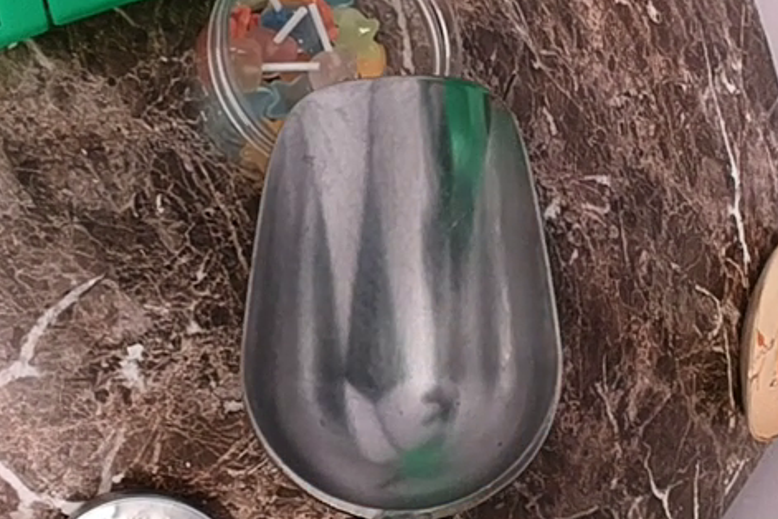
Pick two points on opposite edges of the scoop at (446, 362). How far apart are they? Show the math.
Physical size ≈ 5.7 cm
Edge pixels: (243, 362), (559, 362)
Apparent size = 559 − 243 = 316 px
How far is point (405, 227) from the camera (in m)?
0.095
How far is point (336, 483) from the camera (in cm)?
8.7
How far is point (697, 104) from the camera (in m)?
0.355
